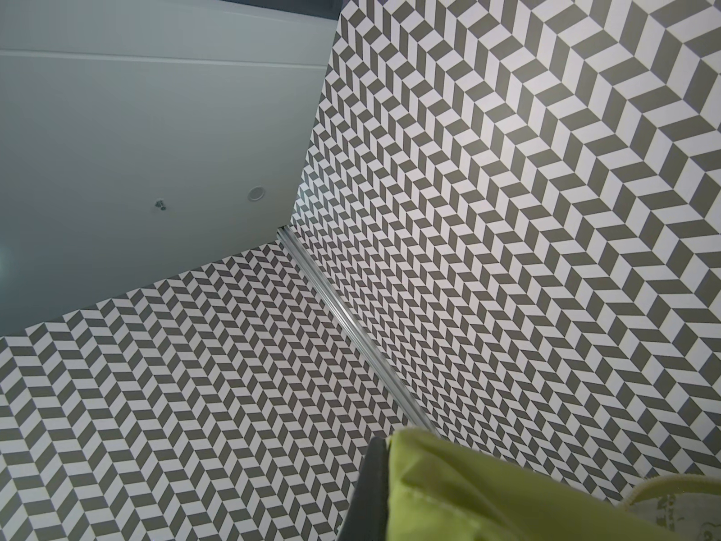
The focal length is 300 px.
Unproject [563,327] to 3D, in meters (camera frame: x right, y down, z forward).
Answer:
(0.318, 0.084, 0.458)

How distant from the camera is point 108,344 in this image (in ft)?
2.183

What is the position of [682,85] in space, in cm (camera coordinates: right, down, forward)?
(31.9, -17.3, 29.0)

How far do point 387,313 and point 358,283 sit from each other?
0.352ft

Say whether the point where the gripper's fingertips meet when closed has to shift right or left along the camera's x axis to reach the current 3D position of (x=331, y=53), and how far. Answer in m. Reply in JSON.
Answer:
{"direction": "left", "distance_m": 0.055}

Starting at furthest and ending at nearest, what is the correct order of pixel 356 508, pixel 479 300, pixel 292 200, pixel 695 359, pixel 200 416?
pixel 292 200
pixel 200 416
pixel 479 300
pixel 695 359
pixel 356 508

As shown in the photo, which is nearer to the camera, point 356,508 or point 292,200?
point 356,508

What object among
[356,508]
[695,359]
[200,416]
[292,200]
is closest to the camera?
[356,508]

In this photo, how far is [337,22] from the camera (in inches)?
22.18

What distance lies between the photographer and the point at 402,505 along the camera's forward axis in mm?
66

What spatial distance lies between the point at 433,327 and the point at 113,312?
722 mm

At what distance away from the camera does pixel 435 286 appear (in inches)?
24.13

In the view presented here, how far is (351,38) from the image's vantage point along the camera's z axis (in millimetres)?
541

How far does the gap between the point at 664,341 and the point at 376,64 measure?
1.880 feet

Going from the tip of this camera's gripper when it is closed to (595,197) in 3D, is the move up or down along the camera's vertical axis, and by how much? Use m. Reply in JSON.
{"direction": "up", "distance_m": 0.139}

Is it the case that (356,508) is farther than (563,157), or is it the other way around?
(563,157)

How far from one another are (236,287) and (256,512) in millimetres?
482

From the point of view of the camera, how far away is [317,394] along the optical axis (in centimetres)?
74.2

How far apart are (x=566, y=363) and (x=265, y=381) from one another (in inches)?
24.35

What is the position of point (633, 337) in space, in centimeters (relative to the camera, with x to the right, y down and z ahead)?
(37.2, 8.5, 39.5)

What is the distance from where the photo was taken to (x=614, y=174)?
0.351 m

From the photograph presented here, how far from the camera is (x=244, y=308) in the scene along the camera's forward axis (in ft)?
2.637

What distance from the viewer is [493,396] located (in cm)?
60.2

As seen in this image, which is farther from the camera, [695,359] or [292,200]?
[292,200]

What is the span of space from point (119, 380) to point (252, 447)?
0.300 m

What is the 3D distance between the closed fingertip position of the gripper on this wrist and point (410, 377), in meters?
0.721

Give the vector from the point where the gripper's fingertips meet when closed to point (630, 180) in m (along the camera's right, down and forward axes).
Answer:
(0.313, -0.152, 0.249)
